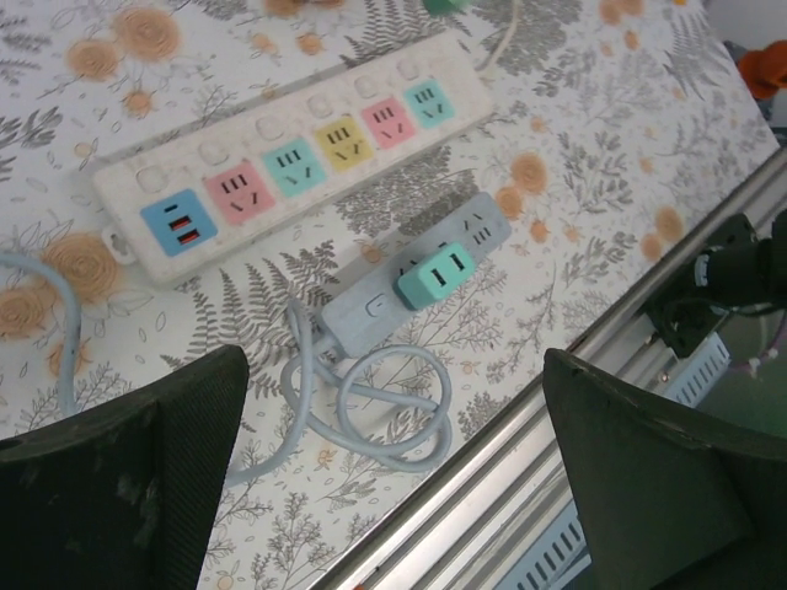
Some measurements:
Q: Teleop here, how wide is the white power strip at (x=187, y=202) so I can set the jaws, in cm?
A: Roughly 7.8cm.
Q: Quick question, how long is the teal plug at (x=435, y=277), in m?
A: I'd guess 0.055m.
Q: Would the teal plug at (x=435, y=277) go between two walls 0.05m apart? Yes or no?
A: Yes.
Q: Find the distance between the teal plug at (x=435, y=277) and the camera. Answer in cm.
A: Estimated at 31.1cm.
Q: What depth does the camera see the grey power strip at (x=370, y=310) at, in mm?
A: It's 334mm away.
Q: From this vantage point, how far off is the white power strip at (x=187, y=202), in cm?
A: Around 29.9cm.
